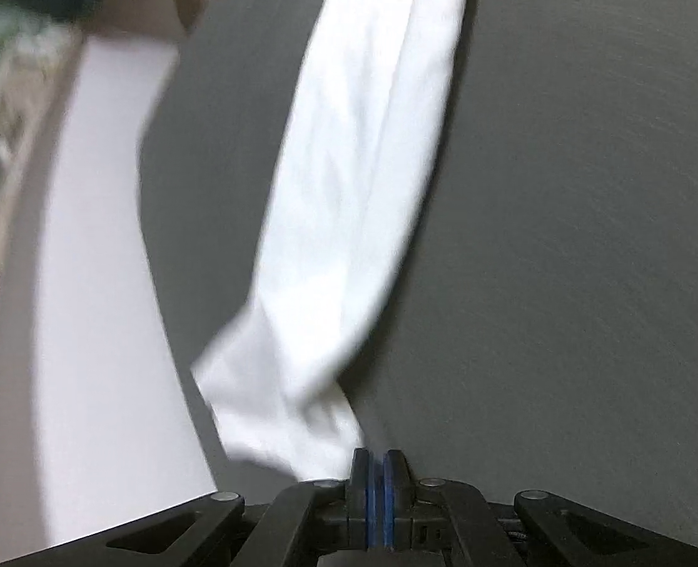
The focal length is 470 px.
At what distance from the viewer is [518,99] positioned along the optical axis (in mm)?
139

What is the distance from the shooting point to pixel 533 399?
11.9cm

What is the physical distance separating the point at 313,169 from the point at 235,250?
0.250ft

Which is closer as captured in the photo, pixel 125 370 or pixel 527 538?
pixel 527 538

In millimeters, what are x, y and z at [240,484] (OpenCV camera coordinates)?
(-56, 100, 218)

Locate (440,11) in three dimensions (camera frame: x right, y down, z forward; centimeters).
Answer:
(3.3, -10.8, 15.9)

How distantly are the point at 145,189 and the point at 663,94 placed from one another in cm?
42.6

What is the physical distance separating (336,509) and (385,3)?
8.29 inches

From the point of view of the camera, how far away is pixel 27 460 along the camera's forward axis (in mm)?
245

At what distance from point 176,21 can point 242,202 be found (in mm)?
1349

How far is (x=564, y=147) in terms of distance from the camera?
125mm

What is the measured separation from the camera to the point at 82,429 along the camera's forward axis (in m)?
0.290

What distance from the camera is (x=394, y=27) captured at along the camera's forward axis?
0.614 ft

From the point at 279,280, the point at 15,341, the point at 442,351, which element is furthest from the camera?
the point at 15,341

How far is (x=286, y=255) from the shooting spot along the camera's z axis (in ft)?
0.675

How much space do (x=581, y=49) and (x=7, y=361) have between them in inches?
15.69

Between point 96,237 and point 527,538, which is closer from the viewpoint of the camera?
point 527,538

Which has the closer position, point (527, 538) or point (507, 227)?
point (527, 538)

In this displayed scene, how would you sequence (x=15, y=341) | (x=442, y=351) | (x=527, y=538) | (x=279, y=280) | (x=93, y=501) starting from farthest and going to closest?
(x=15, y=341) > (x=93, y=501) > (x=279, y=280) > (x=442, y=351) > (x=527, y=538)

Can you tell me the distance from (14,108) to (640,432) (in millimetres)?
1165

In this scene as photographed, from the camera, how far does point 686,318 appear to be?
0.304 feet

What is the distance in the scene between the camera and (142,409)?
0.334 meters

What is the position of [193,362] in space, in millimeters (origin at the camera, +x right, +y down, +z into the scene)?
(-96, 46, 274)
